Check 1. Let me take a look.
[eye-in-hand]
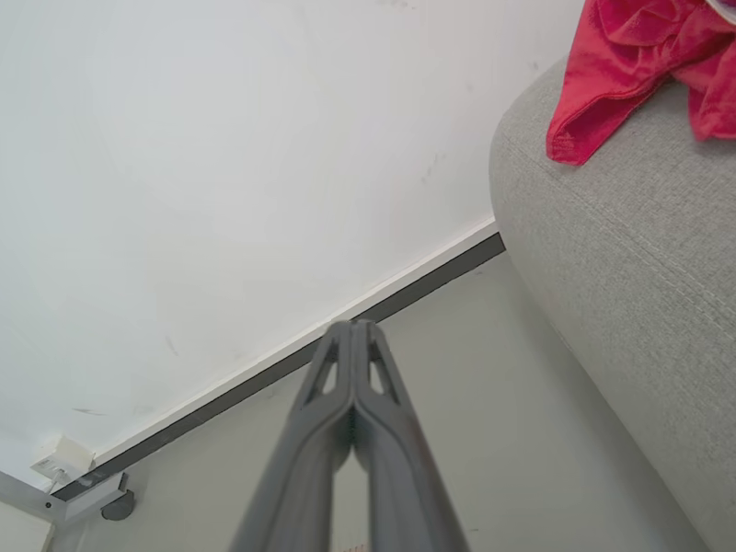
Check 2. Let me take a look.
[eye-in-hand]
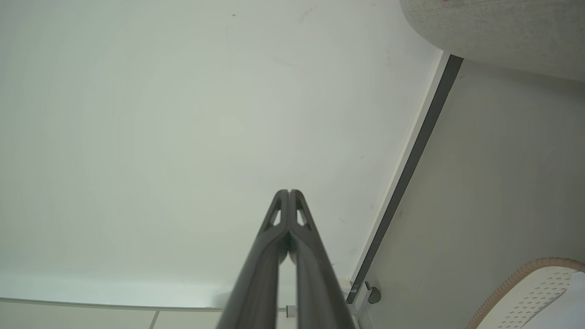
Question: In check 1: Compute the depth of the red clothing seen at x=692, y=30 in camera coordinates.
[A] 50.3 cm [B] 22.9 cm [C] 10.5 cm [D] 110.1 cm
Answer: B

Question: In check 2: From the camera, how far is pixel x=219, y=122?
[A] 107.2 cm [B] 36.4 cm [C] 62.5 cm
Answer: C

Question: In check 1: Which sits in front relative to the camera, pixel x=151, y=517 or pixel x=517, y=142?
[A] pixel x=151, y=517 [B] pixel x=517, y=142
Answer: B

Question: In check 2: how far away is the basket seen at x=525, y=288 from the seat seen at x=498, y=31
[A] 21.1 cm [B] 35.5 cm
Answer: B

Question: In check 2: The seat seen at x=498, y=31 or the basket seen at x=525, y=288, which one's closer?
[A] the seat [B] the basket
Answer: A

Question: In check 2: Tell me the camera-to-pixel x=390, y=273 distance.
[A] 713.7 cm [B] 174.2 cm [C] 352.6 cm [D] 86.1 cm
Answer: D

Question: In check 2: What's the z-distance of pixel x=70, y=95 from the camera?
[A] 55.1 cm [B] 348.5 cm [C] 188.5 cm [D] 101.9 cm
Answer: A

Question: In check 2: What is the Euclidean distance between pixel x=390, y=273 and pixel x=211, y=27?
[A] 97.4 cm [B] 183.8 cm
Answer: A

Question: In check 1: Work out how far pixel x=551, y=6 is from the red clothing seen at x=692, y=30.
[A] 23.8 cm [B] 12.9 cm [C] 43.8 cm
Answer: C

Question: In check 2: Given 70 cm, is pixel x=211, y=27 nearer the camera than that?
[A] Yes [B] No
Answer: A

